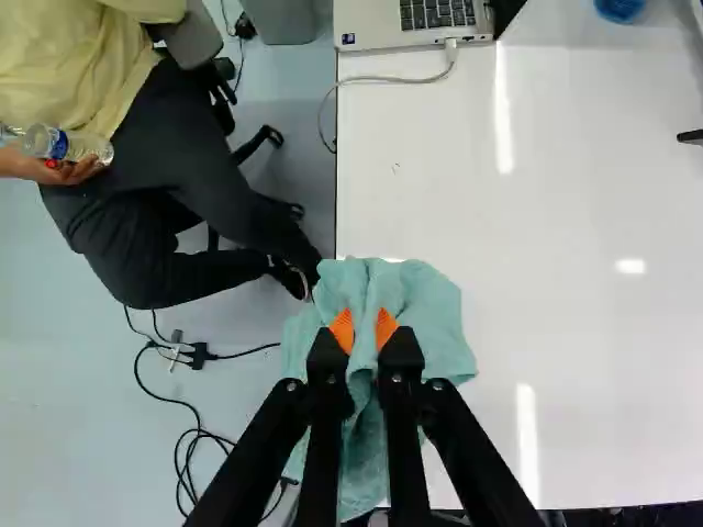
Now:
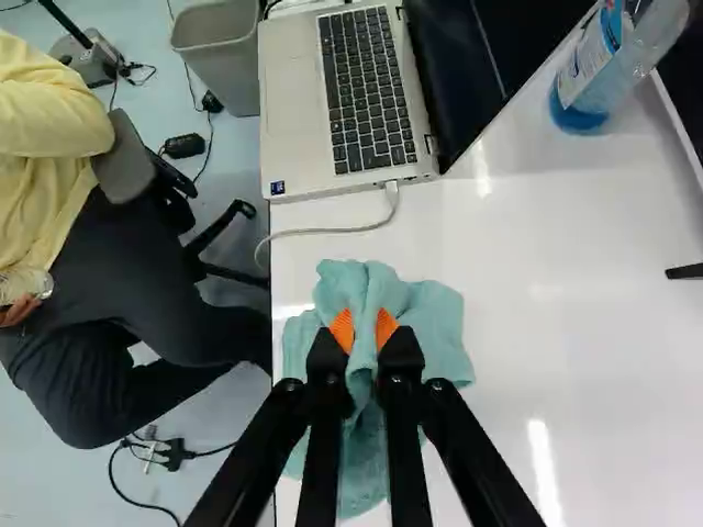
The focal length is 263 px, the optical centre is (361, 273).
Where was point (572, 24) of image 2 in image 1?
out of view
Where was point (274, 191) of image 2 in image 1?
[344, 41]
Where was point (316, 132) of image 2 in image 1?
out of view
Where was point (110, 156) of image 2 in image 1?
[178, 27]
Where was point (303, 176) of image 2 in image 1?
[372, 29]
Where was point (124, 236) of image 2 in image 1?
[182, 112]
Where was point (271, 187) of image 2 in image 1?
[343, 37]
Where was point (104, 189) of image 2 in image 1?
[174, 55]
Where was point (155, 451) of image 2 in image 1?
[180, 352]
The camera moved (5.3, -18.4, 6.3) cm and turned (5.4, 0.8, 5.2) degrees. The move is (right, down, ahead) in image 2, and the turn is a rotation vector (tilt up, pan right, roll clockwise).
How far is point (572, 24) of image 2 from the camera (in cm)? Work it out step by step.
Same point in image 1: out of view, so can't triangulate
Depth by eye ≈ 16.9 cm
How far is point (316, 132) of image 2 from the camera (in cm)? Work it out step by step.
Same point in image 1: out of view, so can't triangulate
Depth by eye ≈ 34.5 cm
